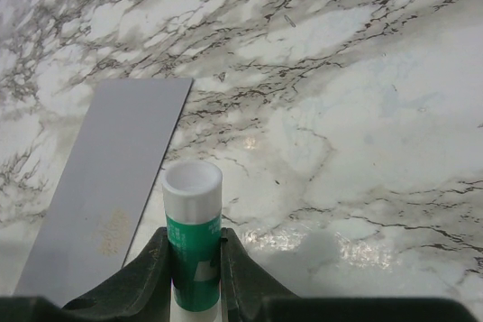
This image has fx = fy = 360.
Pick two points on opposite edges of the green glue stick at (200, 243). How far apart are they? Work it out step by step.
Actual size ≈ 1.7 cm
Opposite edges: (170, 243), (219, 243)
Apparent size = 219 − 170 = 49 px
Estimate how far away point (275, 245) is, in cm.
16.0
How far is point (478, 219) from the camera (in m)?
0.119
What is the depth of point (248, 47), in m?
0.208
